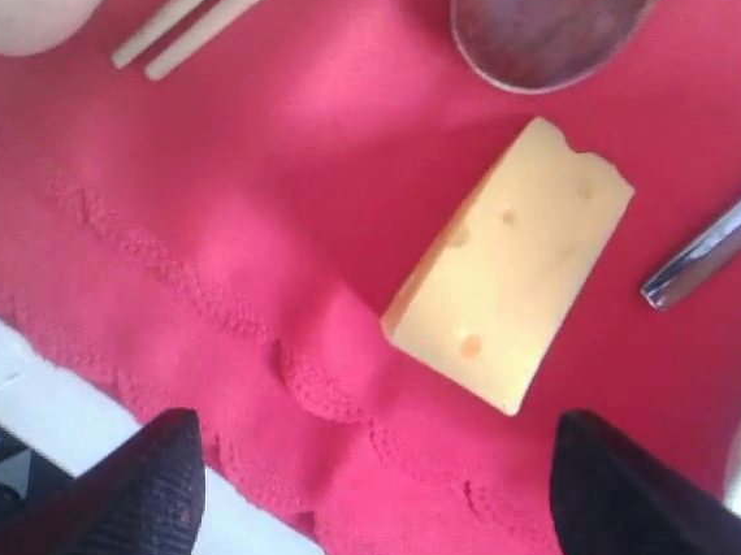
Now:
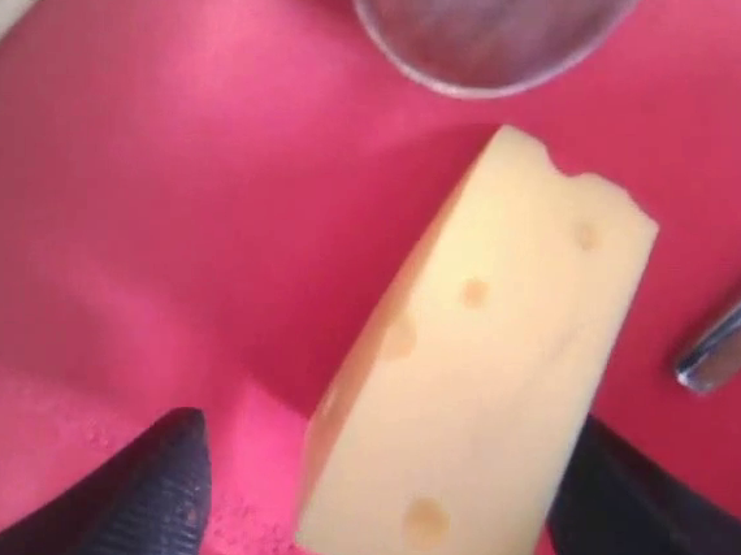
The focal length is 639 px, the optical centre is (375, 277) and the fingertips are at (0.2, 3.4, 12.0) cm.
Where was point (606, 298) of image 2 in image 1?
[593, 229]
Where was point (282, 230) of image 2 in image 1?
[379, 179]
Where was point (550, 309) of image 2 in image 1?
[556, 232]
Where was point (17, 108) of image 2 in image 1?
[212, 82]
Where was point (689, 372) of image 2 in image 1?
[649, 292]
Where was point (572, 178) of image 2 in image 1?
[579, 154]
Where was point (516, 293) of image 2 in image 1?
[536, 220]
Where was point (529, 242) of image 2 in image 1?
[546, 191]
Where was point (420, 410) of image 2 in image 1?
[470, 279]
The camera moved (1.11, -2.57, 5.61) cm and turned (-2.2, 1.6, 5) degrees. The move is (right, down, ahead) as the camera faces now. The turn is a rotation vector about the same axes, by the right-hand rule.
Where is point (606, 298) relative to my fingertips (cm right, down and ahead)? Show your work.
In image 1: (593, 229)
Lens distortion: small
With the camera's turn undone = (593, 229) rotated by (2.2, -1.6, -5) degrees = (568, 187)
Parallax in y = 187 − 298 = -111 px
Pixels from centre = 187 − 277 = -90 px
Depth = (focal length × move down − pixels from centre × move ahead) / parallax = (639 × (-2.57) − (-90) × 5.61) / (-111) = (-1642.23 − (-504.9)) / (-111) = -1137.33 / (-111) = 10.2 cm
Right of the camera = (x − centre x) × depth / focal length = (606 − 375) × 10.2 / 639 = 3.7 cm
Down from the camera = (y − centre y) × depth / focal length = (298 − 277) × 10.2 / 639 = 0.3 cm
Offset = (right, down, depth) − fingertips = (3.7, 0.3, 10.2) − (0.2, 3.4, 12.0) = (3.5, -3.1, -1.8) cm
Between the fingers? no
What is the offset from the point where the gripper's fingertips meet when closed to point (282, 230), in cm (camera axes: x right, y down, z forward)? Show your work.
In image 1: (379, 179)
Lens distortion: small
With the camera's turn undone = (379, 179) rotated by (2.2, -1.6, -5) degrees = (351, 155)
Parallax in y = 155 − 230 = -75 px
Pixels from centre = 155 − 277 = -122 px
Depth = (focal length × move down − pixels from centre × move ahead) / parallax = (639 × (-2.57) − (-122) × 5.61) / (-75) = (-1642.23 − (-684.42)) / (-75) = -957.81 / (-75) = 12.8 cm
Right of the camera = (x − centre x) × depth / focal length = (282 − 375) × 12.8 / 639 = -1.9 cm
Down from the camera = (y − centre y) × depth / focal length = (230 − 277) × 12.8 / 639 = -0.9 cm
Offset = (right, down, depth) − fingertips = (-1.9, -0.9, 12.8) − (0.2, 3.4, 12.0) = (-2.1, -4.3, 0.8) cm
Between the fingers? no
